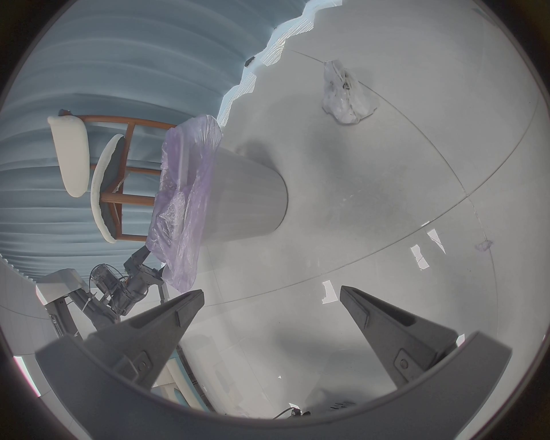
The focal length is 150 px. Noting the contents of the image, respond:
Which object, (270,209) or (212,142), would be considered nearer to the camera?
(212,142)

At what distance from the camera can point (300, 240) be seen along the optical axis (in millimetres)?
325

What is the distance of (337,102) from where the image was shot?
0.208 meters

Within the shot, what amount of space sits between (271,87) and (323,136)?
0.299 m

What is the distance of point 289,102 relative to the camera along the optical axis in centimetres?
33.8

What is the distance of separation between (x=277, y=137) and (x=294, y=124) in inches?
2.38

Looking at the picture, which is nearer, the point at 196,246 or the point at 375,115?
the point at 196,246

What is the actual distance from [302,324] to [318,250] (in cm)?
19.6

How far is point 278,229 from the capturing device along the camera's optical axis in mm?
369

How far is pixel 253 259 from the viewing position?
0.434 meters

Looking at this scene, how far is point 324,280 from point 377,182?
8.40 inches

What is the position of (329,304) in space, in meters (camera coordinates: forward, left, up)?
(0.272, -0.115, -0.175)

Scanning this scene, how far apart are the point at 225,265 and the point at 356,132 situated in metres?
0.589

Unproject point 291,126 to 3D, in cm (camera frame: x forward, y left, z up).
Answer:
(33.6, -4.4, 23.8)

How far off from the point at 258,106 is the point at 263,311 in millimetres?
665

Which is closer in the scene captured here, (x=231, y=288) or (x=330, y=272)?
(x=330, y=272)

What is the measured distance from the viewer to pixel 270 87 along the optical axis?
386 millimetres

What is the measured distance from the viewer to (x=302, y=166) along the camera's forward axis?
0.318 m

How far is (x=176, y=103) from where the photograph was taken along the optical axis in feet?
1.423

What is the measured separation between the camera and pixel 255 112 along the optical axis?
43.4cm

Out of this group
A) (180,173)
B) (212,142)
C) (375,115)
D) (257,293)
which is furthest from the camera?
(257,293)

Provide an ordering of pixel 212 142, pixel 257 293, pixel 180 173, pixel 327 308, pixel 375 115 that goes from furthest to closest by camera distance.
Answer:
pixel 257 293 → pixel 327 308 → pixel 375 115 → pixel 212 142 → pixel 180 173

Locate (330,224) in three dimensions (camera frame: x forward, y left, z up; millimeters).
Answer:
(278, -110, -8)
